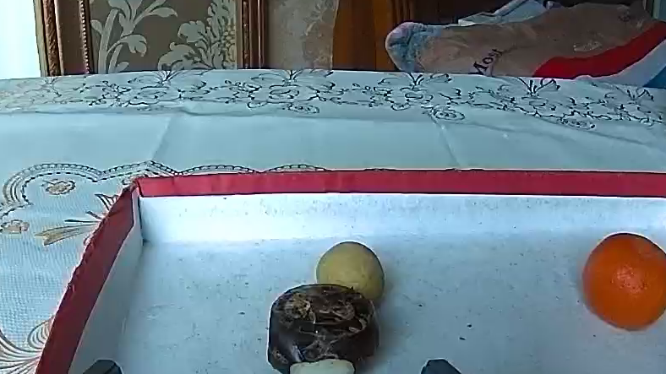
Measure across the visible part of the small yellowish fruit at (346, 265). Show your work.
Real span ≈ 2.8 cm
Edges: (320, 256), (384, 280)
Span in pixels = sqrt((384 - 320)^2 + (280 - 256)^2) = 68 px
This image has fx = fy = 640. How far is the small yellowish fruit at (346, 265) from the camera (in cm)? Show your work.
Distance = focal length * real span / span in pixels = 640 * 2.8 / 68 = 26.4 cm
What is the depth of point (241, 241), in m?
0.31
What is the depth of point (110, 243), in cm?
26.3
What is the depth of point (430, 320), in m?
0.26
